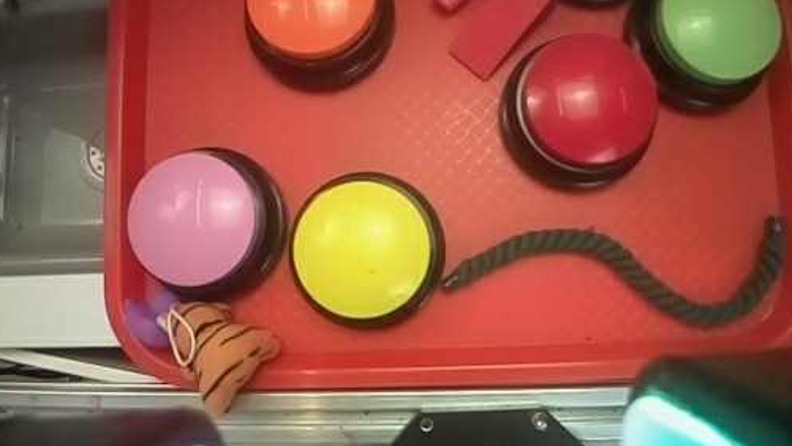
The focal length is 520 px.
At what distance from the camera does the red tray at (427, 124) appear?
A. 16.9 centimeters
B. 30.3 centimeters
B. 30.3 centimeters
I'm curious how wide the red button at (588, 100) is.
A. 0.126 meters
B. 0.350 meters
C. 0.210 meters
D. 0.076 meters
D. 0.076 meters
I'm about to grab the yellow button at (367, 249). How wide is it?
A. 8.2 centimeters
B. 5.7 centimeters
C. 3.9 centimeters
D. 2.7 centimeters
A. 8.2 centimeters
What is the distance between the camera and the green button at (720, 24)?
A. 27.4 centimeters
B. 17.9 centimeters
A. 27.4 centimeters
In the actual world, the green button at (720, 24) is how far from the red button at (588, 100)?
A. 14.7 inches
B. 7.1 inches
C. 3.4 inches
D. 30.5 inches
C. 3.4 inches
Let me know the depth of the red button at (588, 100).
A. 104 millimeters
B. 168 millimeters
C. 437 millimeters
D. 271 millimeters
D. 271 millimeters
